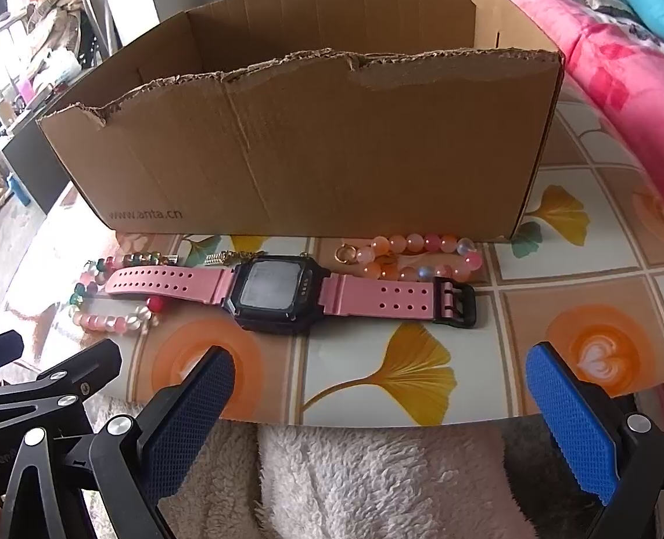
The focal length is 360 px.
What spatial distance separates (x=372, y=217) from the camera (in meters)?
0.184

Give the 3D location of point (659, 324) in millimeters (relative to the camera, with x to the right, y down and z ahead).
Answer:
(171, 33, 128)

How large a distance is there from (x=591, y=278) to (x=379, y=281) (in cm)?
11.6

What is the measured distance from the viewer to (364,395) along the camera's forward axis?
0.496 ft

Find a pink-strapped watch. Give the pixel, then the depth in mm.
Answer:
[280, 289], 176 mm

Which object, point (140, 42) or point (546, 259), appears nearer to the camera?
point (546, 259)

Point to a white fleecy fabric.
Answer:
(401, 518)

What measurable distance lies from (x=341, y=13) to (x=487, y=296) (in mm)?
301

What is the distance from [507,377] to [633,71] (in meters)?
0.384

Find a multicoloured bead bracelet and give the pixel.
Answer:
(110, 320)

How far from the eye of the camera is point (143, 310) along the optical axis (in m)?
0.195

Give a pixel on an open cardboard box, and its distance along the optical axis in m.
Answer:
(313,143), 0.150 m

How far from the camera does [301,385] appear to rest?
0.160m

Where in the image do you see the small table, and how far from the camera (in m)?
(604,311), 0.143 m

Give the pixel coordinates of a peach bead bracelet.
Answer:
[419,256]

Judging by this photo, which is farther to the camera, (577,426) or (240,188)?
(240,188)

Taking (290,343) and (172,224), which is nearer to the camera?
(290,343)

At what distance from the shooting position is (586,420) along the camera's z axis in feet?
0.206

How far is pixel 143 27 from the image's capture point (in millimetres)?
1276

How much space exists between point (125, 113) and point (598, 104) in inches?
18.06

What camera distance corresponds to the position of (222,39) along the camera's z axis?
30.9 cm

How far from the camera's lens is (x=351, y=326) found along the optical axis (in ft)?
0.566

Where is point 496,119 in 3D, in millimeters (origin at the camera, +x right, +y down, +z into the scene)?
(63, -59, 120)
